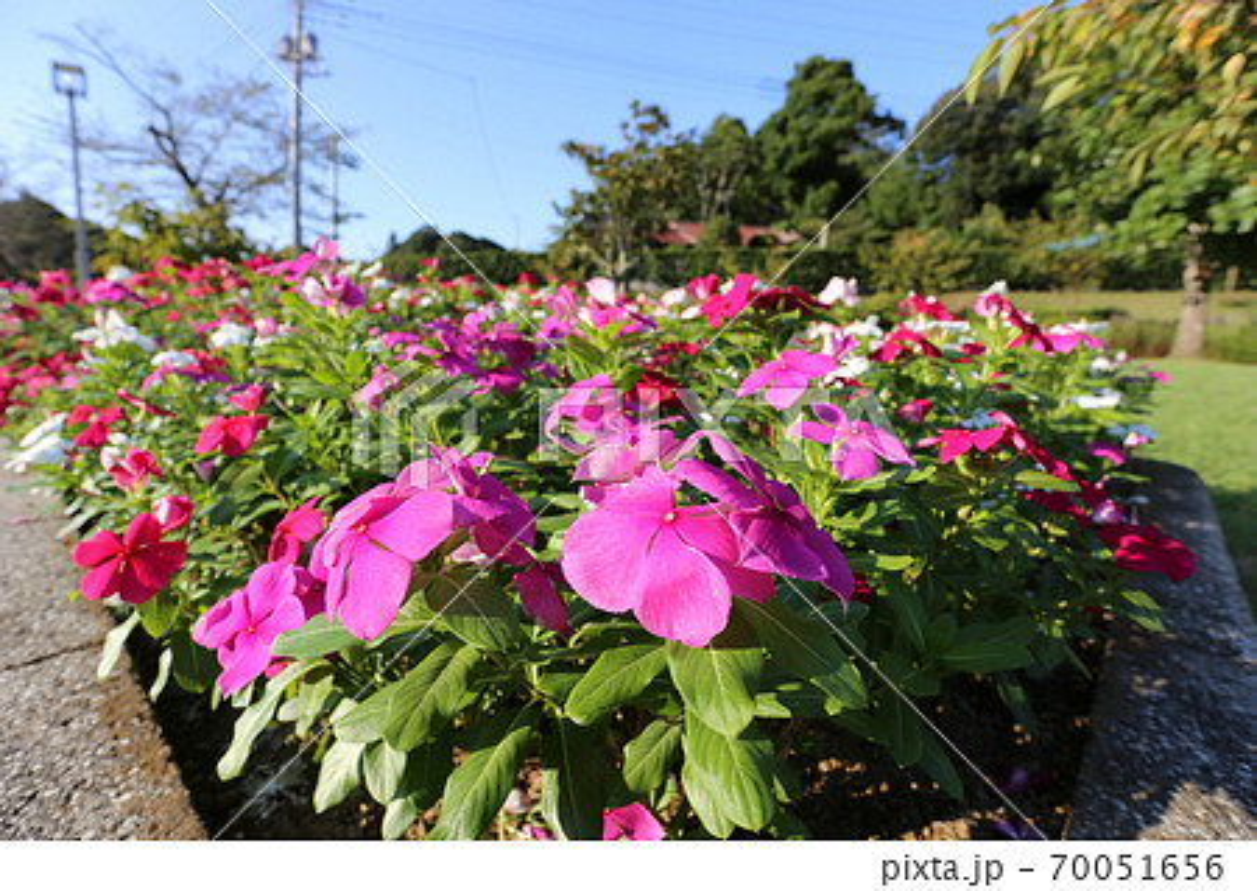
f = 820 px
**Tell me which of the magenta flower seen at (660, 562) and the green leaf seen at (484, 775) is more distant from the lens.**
the green leaf

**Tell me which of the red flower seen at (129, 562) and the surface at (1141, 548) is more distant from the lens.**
the surface at (1141, 548)

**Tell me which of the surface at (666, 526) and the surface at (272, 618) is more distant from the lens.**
the surface at (272, 618)

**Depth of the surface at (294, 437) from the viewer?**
377 mm

